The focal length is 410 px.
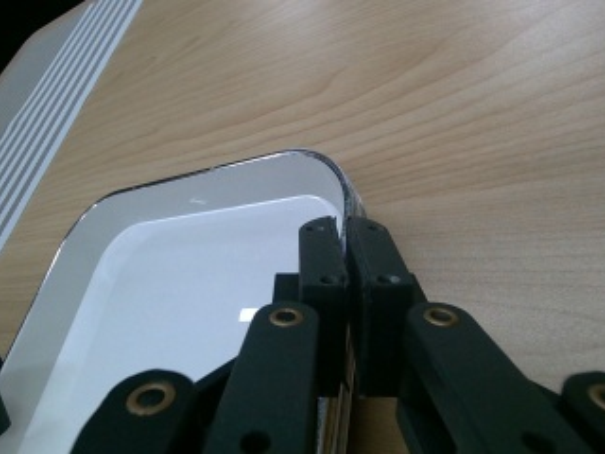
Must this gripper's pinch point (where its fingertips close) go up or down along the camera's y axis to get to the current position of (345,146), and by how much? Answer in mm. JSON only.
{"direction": "up", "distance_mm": 42}

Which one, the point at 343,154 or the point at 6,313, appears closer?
the point at 343,154

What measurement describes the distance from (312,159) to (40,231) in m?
0.242

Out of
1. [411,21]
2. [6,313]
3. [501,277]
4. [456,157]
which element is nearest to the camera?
[501,277]

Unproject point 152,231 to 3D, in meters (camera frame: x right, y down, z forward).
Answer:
(-0.074, 0.002, 0.202)

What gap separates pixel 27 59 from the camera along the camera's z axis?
581mm

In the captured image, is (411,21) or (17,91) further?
(17,91)

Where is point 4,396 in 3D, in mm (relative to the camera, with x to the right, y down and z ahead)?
(-125, 71, 172)

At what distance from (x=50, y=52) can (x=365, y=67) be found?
520mm

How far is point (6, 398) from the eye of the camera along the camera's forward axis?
0.173m

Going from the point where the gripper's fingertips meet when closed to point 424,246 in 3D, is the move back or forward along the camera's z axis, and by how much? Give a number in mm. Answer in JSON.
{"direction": "forward", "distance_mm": 26}

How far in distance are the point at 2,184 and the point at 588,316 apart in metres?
0.443

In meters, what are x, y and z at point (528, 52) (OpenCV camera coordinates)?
(0.087, -0.067, 0.156)

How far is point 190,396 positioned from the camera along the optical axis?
54mm

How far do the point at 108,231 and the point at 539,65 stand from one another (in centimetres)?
20.1

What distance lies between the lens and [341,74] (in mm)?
206

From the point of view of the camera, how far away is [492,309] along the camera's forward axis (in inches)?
4.64

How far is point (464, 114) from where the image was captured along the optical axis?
157 mm

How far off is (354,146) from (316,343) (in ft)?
0.418

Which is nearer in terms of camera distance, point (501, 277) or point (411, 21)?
point (501, 277)

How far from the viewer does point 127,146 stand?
0.935ft

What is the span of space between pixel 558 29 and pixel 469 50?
32 millimetres

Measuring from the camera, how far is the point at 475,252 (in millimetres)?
128

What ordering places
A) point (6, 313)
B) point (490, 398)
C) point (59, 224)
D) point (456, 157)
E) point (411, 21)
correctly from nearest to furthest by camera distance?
1. point (490, 398)
2. point (456, 157)
3. point (411, 21)
4. point (6, 313)
5. point (59, 224)

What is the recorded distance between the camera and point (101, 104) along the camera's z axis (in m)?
0.349

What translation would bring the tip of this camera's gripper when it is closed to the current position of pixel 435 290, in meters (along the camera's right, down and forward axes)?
(0.032, 0.013, 0.016)

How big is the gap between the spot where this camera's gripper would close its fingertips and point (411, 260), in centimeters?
3.7
